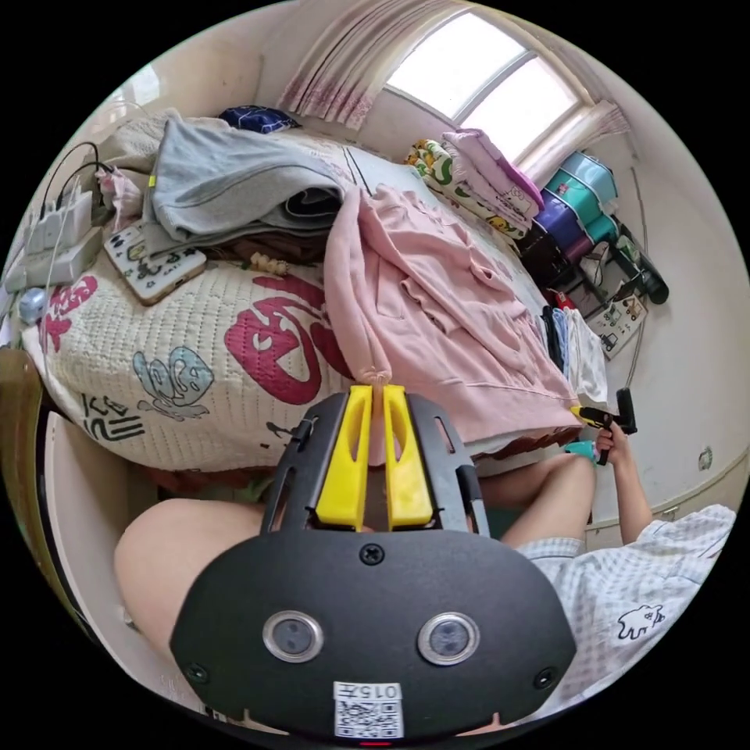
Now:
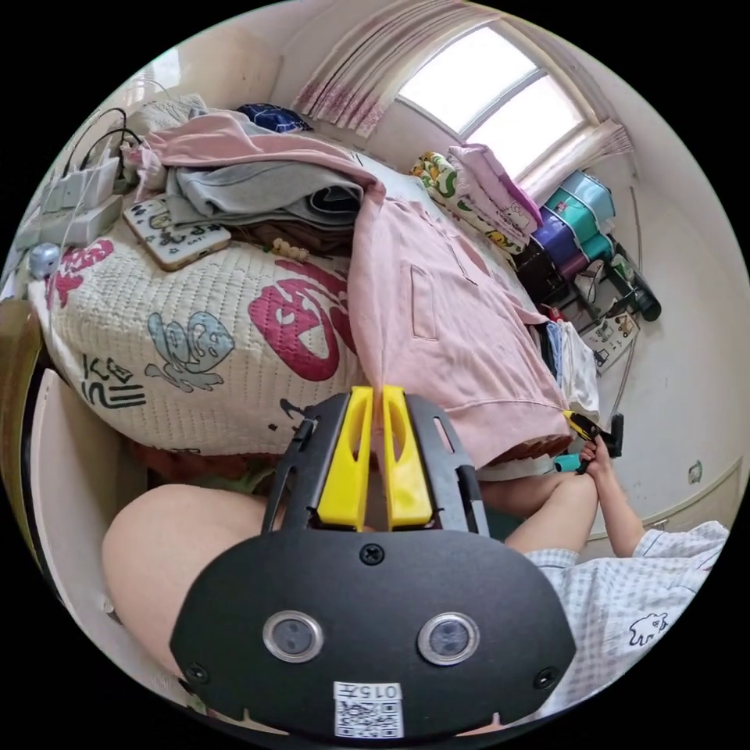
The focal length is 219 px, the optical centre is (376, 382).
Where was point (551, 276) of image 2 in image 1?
[556, 259]
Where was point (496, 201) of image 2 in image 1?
[495, 186]
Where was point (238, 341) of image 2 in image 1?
[217, 373]
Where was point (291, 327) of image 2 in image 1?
[269, 353]
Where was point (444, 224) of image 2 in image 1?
[440, 212]
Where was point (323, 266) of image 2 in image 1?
[305, 275]
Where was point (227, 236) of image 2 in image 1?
[202, 259]
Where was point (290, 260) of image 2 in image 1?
[269, 275]
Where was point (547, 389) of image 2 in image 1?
[552, 383]
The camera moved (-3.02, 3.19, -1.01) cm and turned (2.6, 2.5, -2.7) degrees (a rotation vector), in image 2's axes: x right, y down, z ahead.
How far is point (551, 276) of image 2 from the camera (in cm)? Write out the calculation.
In image 1: (556, 259)
Lens distortion: too large to triangulate
Estimated depth ≈ 182.3 cm
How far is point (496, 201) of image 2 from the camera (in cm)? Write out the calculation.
In image 1: (495, 186)
Lens distortion: too large to triangulate
Estimated depth ≈ 115.5 cm
